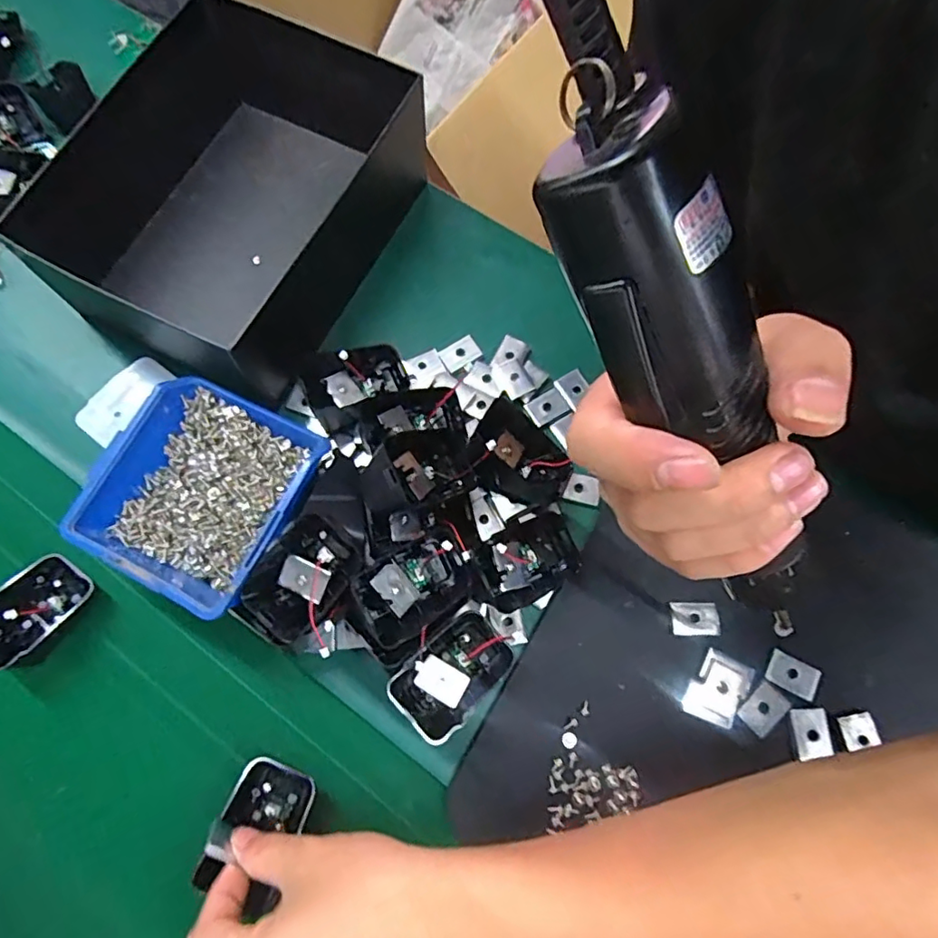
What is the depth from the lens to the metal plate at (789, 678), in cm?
33.2
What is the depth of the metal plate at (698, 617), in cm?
34.3
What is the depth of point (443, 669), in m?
0.314
